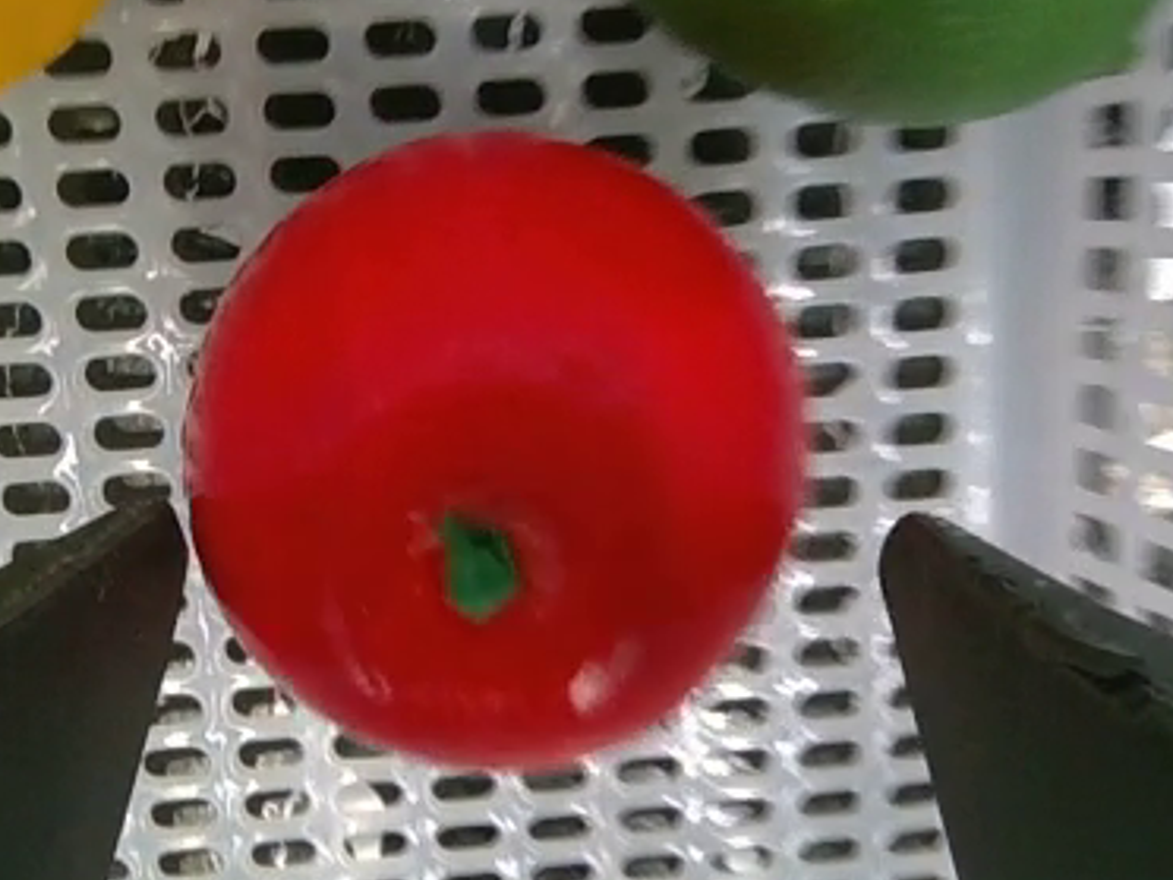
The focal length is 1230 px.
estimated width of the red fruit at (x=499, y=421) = 6.8 cm
